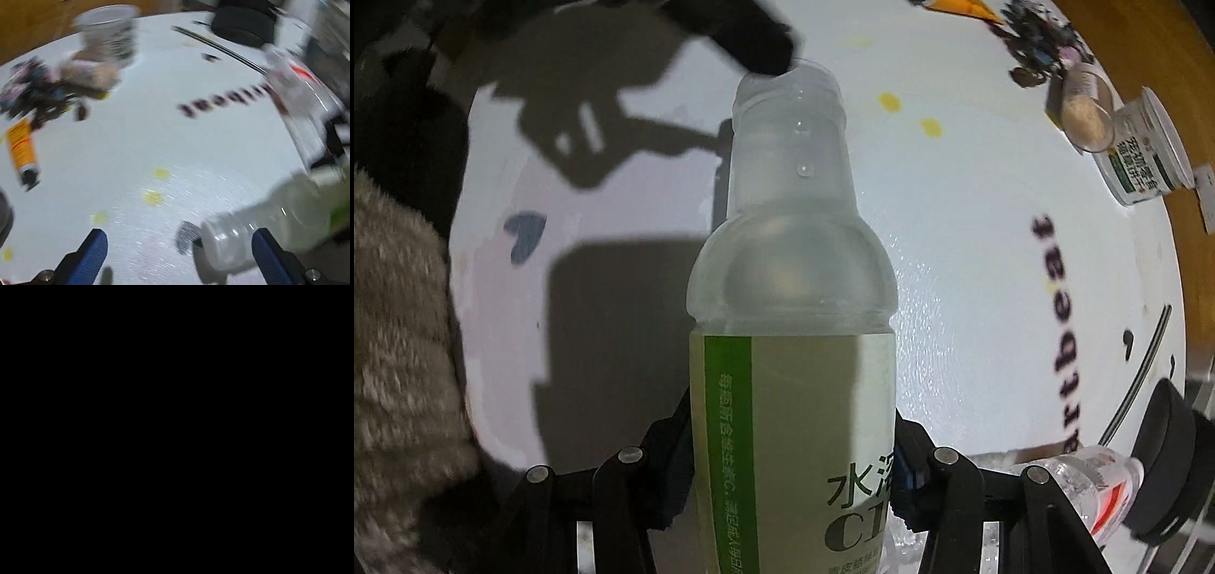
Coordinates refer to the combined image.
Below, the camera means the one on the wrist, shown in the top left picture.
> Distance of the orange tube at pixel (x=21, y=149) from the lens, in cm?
18.7 centimetres.
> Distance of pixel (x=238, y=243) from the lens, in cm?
14.1 centimetres.
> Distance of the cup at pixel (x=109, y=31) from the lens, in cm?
24.6 centimetres.
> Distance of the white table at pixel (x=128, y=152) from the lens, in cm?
21.4 centimetres.
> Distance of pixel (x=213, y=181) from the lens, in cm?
19.9 centimetres.
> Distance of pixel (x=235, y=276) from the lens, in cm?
14.5 centimetres.
